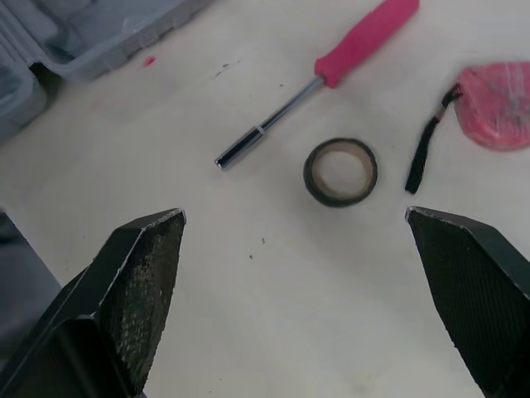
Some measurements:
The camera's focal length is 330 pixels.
- Width across the black tape roll, please.
- 4.6 cm
- Please report the distance between the lens and the black tape roll.
- 20.2 cm
